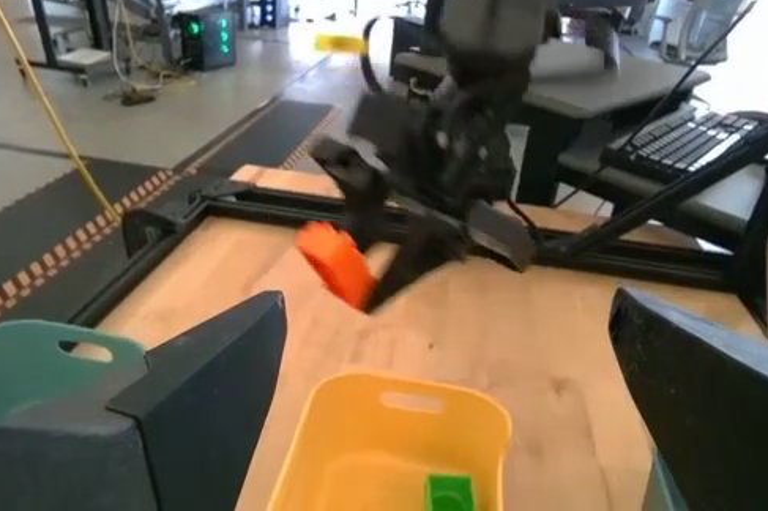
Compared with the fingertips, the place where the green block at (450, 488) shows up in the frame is lower.
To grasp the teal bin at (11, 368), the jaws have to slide left.
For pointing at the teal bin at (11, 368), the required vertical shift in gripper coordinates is down.
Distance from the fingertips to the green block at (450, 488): 29.0 cm.
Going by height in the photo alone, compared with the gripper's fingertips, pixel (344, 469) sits lower.
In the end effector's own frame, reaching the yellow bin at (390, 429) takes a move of 1.8 cm to the left, 22.3 cm down and 22.2 cm forward.
